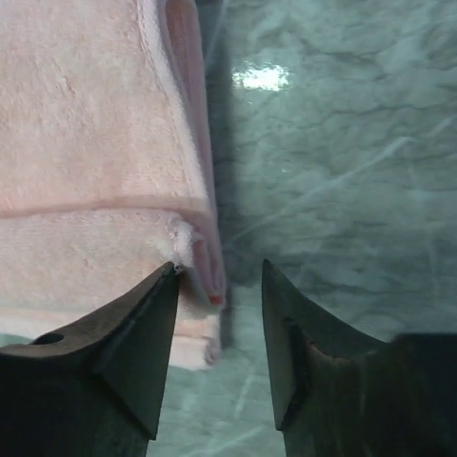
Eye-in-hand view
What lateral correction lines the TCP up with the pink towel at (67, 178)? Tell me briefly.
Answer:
Just about 7 cm to the left.
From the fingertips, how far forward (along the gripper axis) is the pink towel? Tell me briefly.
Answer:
Roughly 4 cm ahead of the tips.
